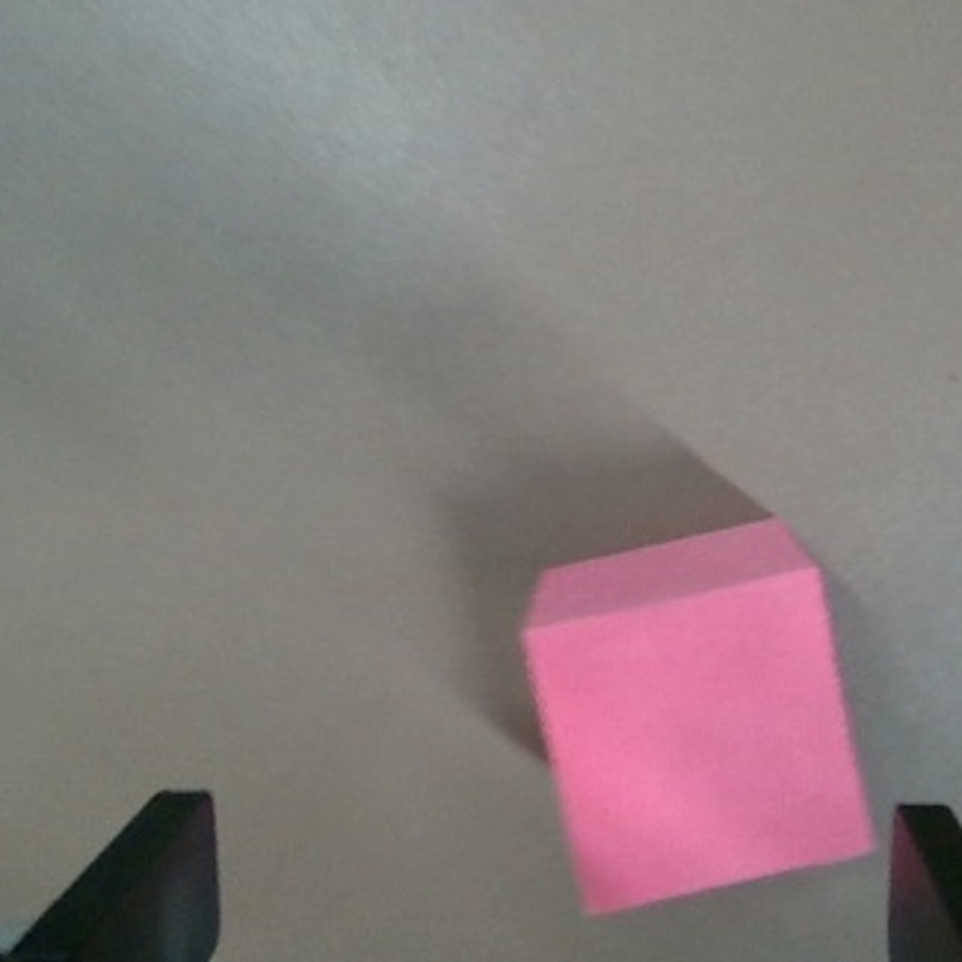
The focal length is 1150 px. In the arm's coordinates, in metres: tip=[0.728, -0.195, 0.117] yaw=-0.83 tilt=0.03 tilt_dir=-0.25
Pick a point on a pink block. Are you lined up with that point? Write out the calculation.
Pink block: pixel (682, 658)
Where the gripper would land: (567, 721)
Gap right in the picture: about 0.022 m
Gap up in the picture: about 0.012 m
Picture right, in the arm's axes = (cos(yaw), sin(yaw)) = (cos(-0.83), sin(-0.83)) = (0.675, -0.738)
Picture up, in the arm's axes = (-sin(yaw), cos(yaw)) = (0.738, 0.675)
Move = gap right * picture right + gap up * picture up = 0.022 * (0.675, -0.738) + 0.012 * (0.738, 0.675) = (0.024, -0.008) m
Target = tip + move = (0.728, -0.195) + (0.024, -0.008) = (0.752, -0.203) m
Length of the move = sqrt(0.024^2 + (-0.008)^2) = 0.025 m
Lined up (within 0.02 m)? 0.025 >= 0.02, so no
